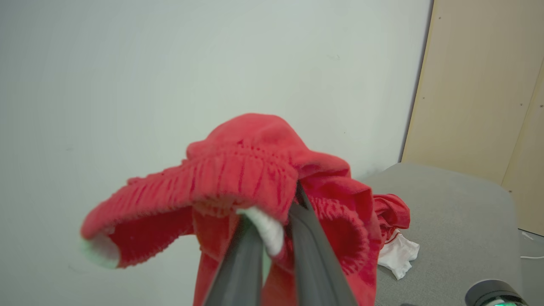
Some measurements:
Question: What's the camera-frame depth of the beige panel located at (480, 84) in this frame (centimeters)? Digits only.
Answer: 104.6

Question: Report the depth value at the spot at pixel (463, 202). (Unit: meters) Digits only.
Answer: 0.704

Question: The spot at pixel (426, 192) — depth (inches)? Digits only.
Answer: 30.3

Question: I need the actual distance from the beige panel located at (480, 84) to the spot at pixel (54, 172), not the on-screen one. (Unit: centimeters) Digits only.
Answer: 170.1

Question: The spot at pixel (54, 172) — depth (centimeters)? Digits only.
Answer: 34.2

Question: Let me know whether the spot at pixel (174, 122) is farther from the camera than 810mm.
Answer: no

